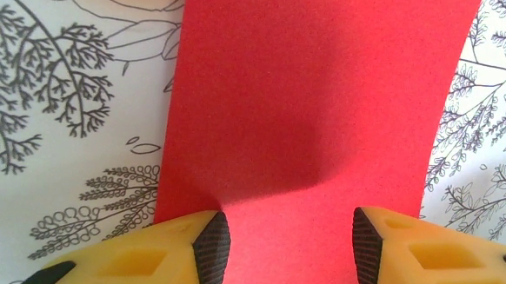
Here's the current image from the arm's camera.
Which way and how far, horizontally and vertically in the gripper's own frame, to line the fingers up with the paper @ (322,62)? right by 0.9 cm and up by 4.1 cm
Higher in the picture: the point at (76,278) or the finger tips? the finger tips
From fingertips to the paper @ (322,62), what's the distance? 4.5 cm
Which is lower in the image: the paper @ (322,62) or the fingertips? the fingertips
